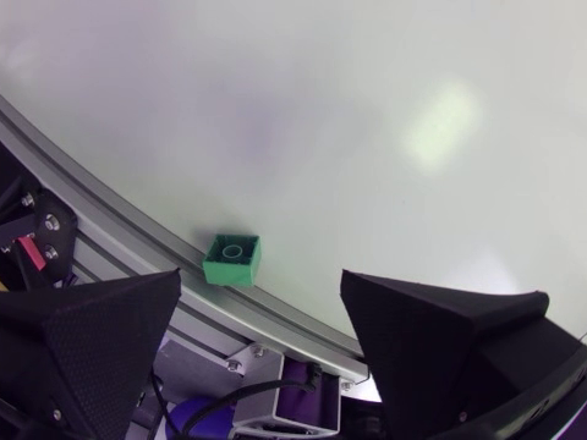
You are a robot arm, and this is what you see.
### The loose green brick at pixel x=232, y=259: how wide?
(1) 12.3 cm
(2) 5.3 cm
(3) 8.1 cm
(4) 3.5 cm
(4)

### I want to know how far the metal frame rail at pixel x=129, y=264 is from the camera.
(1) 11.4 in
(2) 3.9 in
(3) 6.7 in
(3)

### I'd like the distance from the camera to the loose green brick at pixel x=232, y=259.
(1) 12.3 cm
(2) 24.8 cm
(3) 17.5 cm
(3)

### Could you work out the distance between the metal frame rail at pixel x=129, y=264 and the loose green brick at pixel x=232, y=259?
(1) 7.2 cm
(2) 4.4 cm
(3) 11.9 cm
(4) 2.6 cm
(1)

